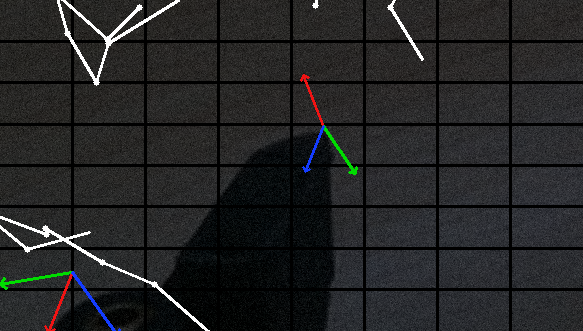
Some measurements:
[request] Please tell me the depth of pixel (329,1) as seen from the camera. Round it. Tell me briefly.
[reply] 20 centimeters from the camera.
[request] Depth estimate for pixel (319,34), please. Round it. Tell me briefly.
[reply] Pixel (319,34) sits about 19 centimeters away.
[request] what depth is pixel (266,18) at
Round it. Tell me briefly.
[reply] That's 20 centimeters.
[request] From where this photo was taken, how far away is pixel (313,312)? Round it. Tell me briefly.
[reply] Somewhere near 9 centimeters.
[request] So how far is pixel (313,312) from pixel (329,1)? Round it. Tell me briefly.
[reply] Approximately 13 centimeters.
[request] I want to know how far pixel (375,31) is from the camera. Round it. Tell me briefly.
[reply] Approximately 19 centimeters.
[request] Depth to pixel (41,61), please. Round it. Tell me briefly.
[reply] Roughly 19 centimeters.
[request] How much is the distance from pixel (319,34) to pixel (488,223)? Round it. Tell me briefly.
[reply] Roughly 7 centimeters.
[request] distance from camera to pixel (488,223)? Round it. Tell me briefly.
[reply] That's 16 centimeters.
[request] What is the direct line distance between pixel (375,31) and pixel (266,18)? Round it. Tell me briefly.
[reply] Straight line: 3 centimeters.
